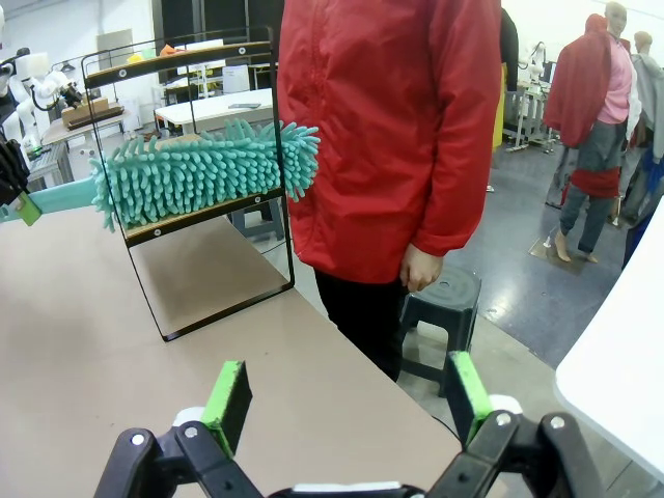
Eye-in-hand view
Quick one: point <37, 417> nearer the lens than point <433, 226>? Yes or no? yes
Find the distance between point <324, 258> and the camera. approximately 69.4 cm
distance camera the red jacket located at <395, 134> approximately 52.2 cm
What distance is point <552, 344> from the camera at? approximately 155.9 cm
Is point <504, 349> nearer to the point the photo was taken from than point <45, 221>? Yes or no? no
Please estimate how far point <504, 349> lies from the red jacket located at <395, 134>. approximately 138.3 cm
